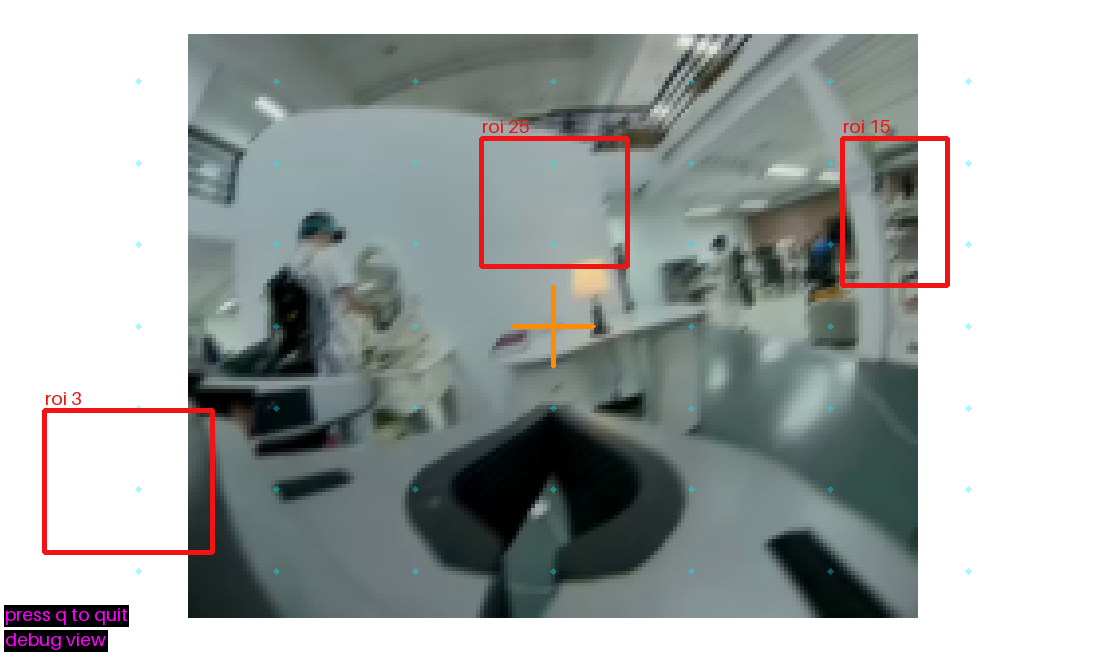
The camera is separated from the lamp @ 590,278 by 1.02 m.
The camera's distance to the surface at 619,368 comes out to 1.65 m.
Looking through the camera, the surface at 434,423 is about 1.15 m away.
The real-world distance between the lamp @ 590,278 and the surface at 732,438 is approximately 1.24 m.
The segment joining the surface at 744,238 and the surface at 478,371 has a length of 6.74 m.
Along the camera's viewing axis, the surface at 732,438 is 1.09 m out.
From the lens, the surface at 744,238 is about 4.63 m away.
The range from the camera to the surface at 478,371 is 1.57 m.
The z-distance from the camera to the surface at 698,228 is 4.50 m.
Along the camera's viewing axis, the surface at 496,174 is 1.34 m out.
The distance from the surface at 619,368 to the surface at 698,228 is 4.79 m.
